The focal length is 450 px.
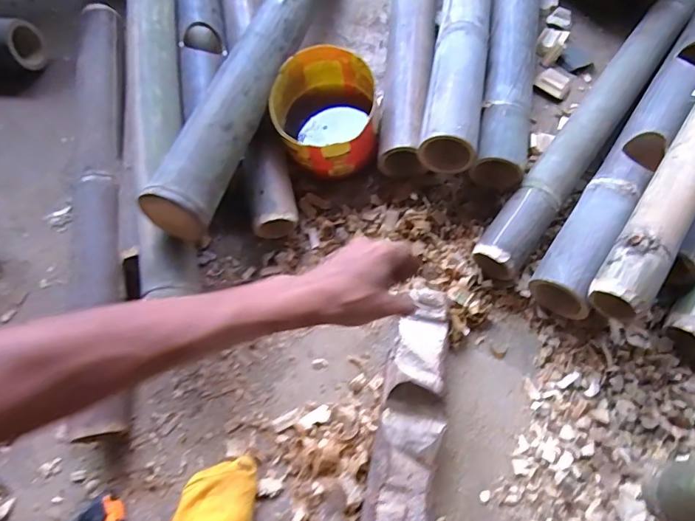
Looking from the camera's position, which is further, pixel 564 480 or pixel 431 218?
pixel 431 218

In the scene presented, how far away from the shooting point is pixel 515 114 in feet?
1.81

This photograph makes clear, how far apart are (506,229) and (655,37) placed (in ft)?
1.28

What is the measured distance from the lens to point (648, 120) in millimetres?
548

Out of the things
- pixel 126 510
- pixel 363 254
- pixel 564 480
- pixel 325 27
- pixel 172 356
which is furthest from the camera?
pixel 325 27

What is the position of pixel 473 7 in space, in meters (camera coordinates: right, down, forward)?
(0.173, -0.346, 0.596)

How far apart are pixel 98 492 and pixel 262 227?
1.163 ft

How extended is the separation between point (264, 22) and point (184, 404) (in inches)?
19.26

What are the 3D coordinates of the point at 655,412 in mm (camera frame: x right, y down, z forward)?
(352, 174, 476)

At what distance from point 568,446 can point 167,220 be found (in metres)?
0.51

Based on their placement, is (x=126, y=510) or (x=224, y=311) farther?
(x=126, y=510)

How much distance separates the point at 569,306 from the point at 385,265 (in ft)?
0.90

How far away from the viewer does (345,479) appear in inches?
18.95

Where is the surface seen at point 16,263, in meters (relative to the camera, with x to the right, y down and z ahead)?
(-0.450, 0.005, 0.659)

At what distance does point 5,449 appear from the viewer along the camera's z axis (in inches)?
22.34

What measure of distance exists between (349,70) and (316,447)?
48.8cm

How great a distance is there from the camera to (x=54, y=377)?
0.23 meters

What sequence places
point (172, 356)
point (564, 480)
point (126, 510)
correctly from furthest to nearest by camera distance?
point (126, 510)
point (564, 480)
point (172, 356)

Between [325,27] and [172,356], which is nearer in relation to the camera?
[172,356]

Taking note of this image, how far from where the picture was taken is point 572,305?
49.5cm

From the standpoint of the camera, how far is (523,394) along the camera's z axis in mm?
512

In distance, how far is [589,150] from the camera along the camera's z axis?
1.822 ft

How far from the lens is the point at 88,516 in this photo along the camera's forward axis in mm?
499
